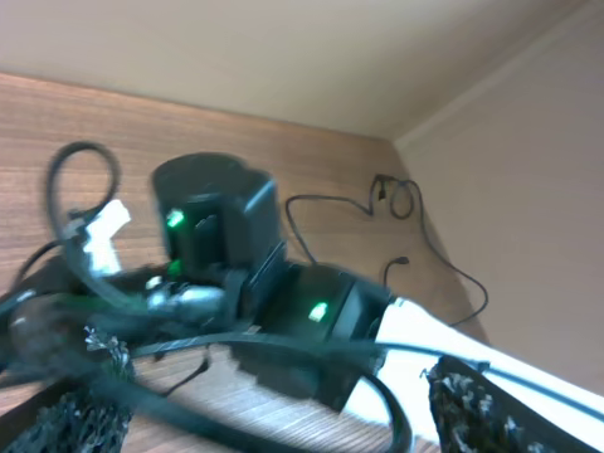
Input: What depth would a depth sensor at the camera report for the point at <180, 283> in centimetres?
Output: 24.5 cm
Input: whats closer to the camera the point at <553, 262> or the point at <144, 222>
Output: the point at <144, 222>
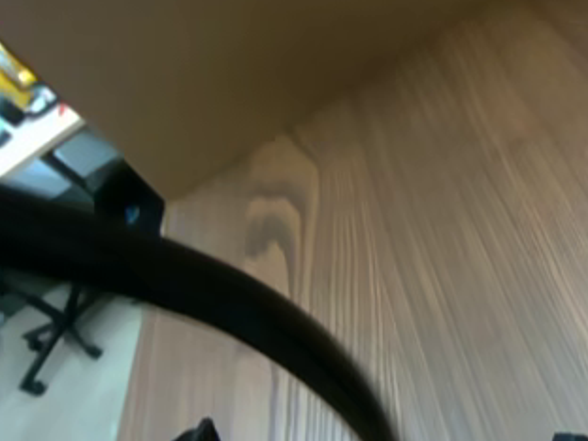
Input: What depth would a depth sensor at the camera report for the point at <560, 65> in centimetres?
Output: 51.6 cm
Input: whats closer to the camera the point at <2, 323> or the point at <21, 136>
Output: the point at <21, 136>
